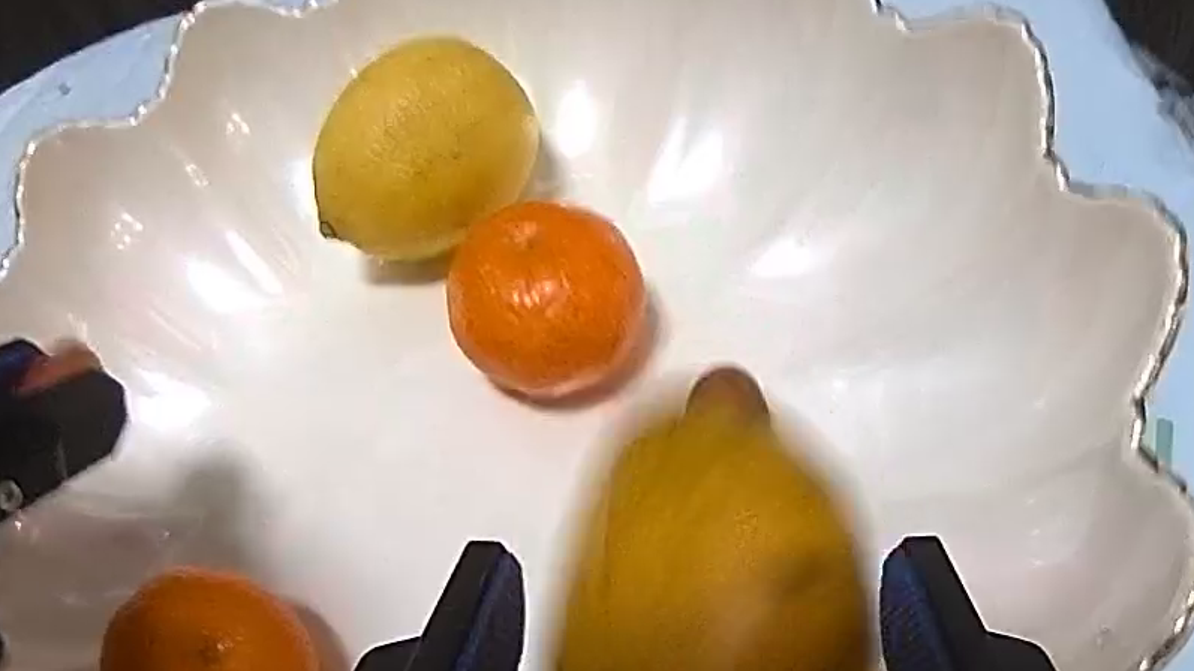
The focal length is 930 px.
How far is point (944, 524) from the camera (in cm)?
17.3
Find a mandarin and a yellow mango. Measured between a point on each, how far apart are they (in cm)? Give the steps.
Mandarin: pixel (544, 298), depth ≈ 19.3 cm
Yellow mango: pixel (706, 635), depth ≈ 9.1 cm
Gap in the image plane ≈ 5.0 cm
Depth gap = 19.3 − 9.1 = 10.2 cm
Straight-line distance = √(gap in the image plane² + depth gap²) = √(5.0² + 10.2²) = 11.4 cm
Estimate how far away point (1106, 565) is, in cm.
12.9
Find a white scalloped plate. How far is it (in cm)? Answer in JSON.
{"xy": [908, 183], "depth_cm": 20.4}
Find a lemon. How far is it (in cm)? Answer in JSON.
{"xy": [423, 149], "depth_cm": 20.9}
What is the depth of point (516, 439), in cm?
20.9
